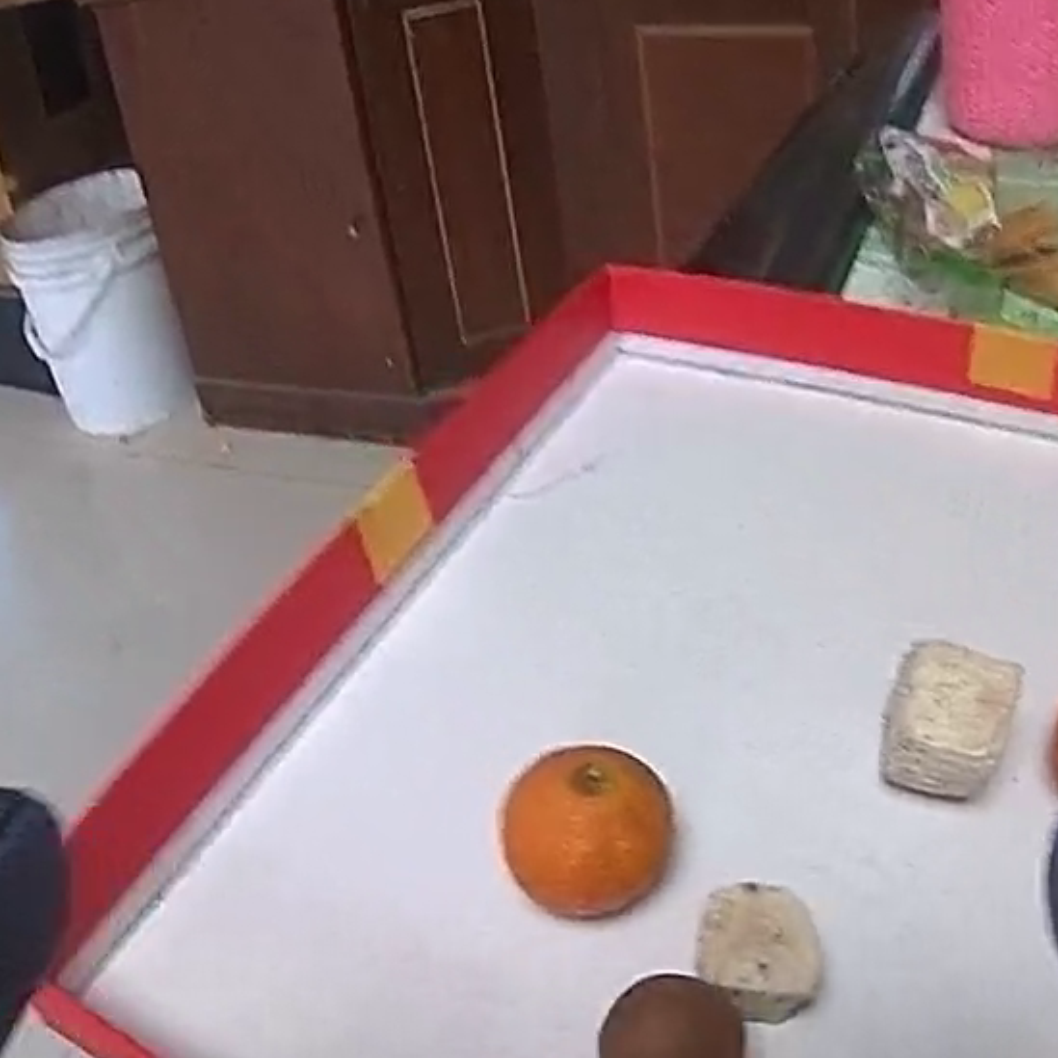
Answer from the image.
| nearest pick (the orange at (586, 833), the red-rimmed white tray) | The orange. |
| real distance the orange at (586, 833) to the red-rimmed white tray at (683, 536) | 111 millimeters. |
| width of the orange at (586, 833) | 29 millimeters. |
